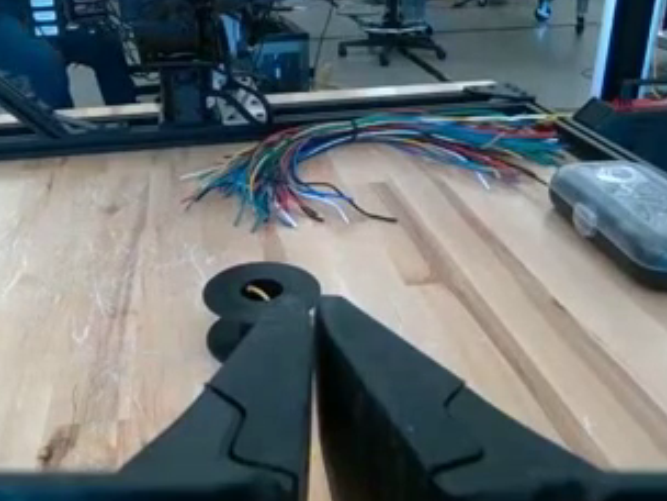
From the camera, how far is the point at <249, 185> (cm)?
roughly 61.8 centimeters
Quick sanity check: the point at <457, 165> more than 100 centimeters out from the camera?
no
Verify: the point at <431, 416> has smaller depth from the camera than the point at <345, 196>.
yes
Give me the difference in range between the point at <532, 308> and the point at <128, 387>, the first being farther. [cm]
roughly 7.8 centimeters
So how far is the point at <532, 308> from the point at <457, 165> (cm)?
roughly 24.4 centimeters
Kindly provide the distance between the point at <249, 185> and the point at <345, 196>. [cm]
roughly 8.4 centimeters
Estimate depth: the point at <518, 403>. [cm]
roughly 38.2 centimeters
